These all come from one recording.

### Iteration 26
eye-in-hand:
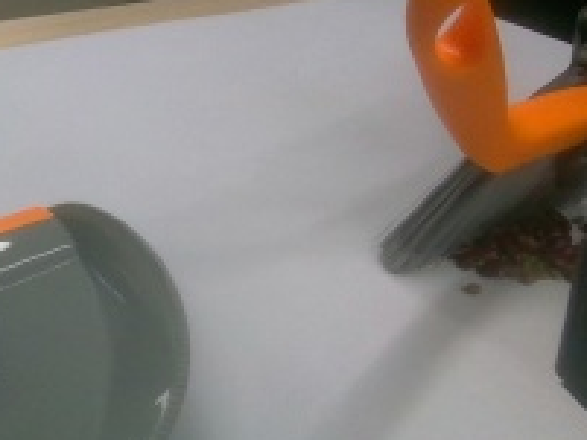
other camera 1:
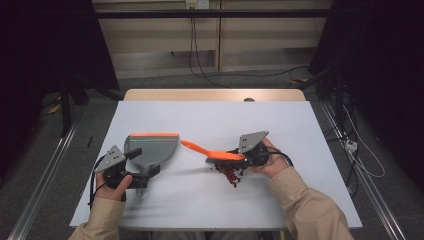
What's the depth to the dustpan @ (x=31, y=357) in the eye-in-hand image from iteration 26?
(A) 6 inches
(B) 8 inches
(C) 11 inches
(B)
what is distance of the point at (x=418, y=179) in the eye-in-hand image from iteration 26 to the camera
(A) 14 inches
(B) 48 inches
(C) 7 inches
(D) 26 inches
(A)

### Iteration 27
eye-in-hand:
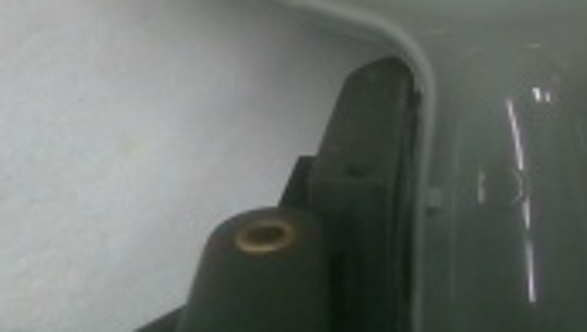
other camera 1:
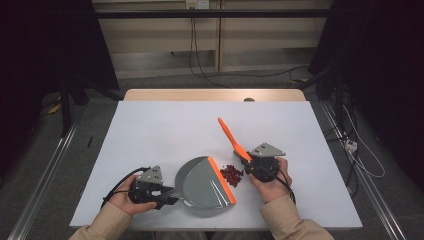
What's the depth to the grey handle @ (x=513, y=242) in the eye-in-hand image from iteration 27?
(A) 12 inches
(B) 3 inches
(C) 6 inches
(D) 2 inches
(B)
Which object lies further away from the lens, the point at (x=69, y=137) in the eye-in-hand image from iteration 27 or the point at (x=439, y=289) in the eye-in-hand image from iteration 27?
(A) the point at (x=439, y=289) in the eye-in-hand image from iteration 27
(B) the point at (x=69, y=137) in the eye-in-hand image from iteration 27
(B)
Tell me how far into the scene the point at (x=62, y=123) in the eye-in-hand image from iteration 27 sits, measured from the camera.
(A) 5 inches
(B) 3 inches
(A)
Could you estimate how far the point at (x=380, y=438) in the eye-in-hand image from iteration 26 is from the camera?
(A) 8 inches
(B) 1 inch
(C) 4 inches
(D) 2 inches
(A)
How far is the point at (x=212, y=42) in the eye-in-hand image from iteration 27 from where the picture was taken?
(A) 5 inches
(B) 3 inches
(A)
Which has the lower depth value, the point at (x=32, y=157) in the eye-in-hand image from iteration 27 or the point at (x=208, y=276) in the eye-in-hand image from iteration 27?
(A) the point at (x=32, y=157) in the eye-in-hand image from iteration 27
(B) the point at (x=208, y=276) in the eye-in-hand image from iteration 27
(B)
